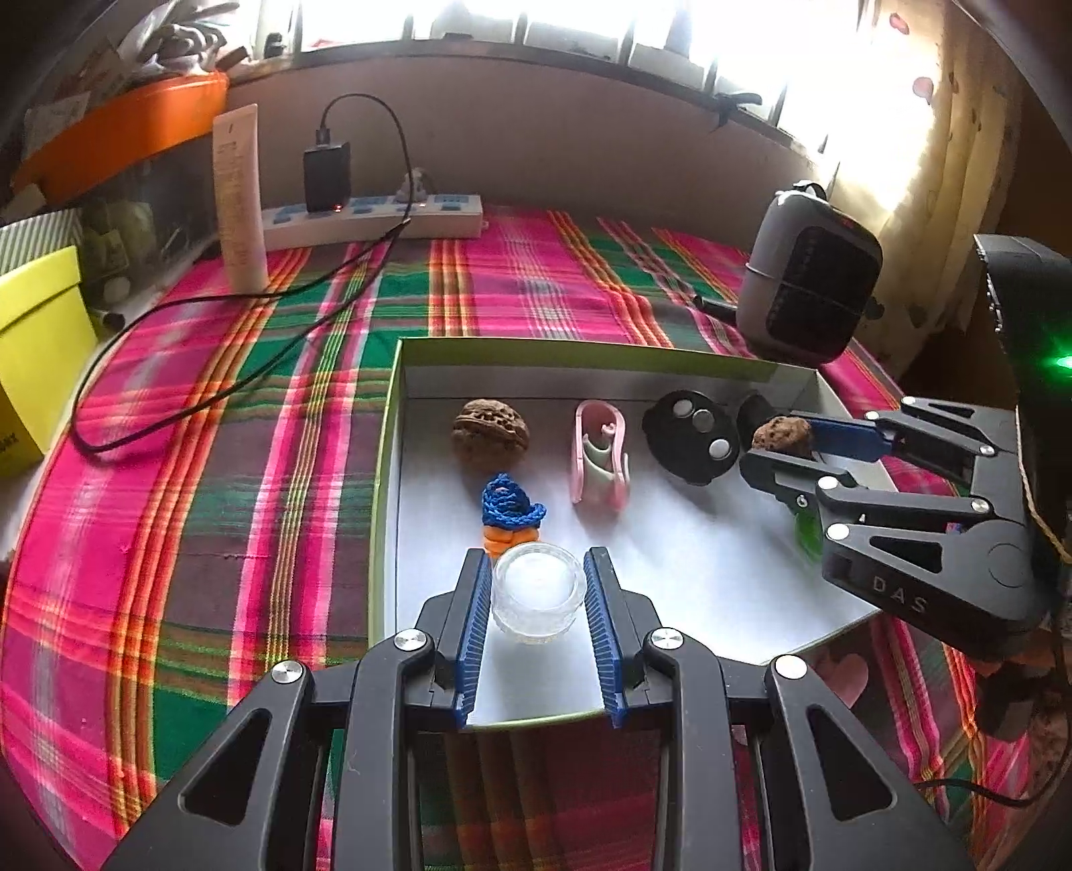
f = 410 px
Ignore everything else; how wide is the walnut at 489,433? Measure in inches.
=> 1.2 in, roughly.
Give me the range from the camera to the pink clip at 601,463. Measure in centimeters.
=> Estimated at 16.8 cm.
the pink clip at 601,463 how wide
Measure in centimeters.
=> I'd say 2.3 cm.
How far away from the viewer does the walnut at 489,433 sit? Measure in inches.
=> Looks like 6.1 in.
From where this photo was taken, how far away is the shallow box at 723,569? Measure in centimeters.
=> It's about 15.6 cm away.
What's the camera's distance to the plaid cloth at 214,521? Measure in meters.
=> 0.131 m, roughly.
